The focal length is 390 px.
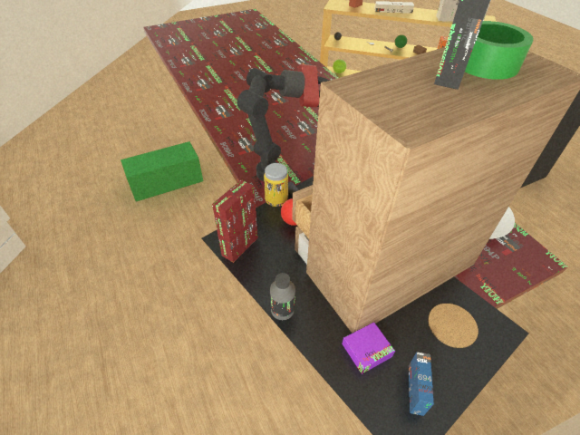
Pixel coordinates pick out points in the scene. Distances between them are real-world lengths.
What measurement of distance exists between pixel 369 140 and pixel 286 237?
516 mm

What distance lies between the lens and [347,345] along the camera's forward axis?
2.558 feet

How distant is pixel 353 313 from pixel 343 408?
99.5 centimetres

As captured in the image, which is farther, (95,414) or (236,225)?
(95,414)

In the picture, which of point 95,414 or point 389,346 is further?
point 95,414

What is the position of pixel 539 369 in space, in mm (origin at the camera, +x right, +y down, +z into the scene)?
(1096, 666, 1695)

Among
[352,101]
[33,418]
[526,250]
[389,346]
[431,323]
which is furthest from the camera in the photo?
[33,418]

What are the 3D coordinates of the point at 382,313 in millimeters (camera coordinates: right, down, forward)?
(197, 203, 819)

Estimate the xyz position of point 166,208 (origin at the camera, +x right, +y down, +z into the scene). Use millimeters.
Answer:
(-748, -52, 2335)

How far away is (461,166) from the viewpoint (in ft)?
1.85

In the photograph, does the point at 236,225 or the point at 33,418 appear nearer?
the point at 236,225

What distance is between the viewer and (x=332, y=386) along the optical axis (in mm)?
746

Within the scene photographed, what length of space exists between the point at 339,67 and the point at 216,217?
1719 mm

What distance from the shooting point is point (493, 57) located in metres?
0.57

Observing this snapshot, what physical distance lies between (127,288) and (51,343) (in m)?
0.39

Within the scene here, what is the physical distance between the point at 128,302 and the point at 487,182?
1743mm

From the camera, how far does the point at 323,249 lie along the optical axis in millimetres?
792

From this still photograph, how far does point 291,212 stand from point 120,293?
1.33 meters

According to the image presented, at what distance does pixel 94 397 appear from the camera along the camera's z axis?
5.220 ft

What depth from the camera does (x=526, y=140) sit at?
24.76 inches

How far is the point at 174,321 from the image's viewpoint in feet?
6.00

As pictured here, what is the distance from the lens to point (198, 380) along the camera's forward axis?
1.64 metres

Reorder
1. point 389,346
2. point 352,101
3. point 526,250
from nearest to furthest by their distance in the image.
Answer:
point 352,101, point 389,346, point 526,250
